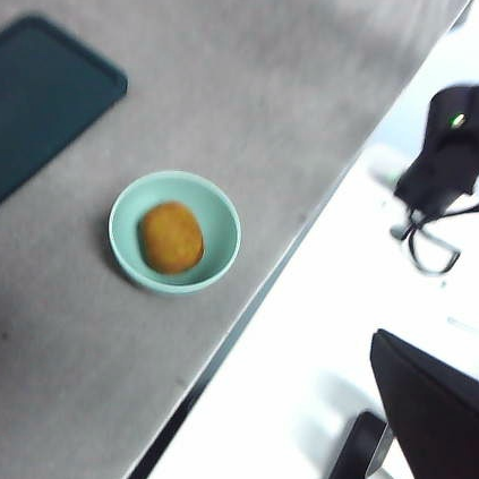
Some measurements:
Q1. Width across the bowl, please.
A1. 4.7 in

